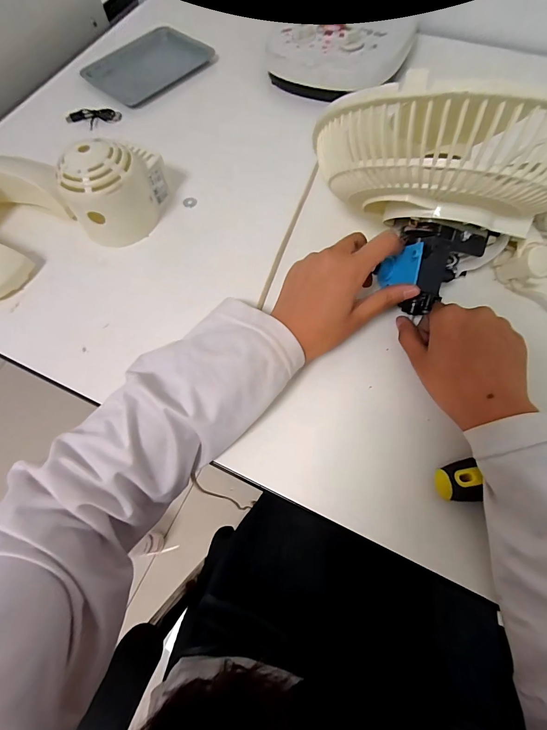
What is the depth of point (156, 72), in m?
0.52
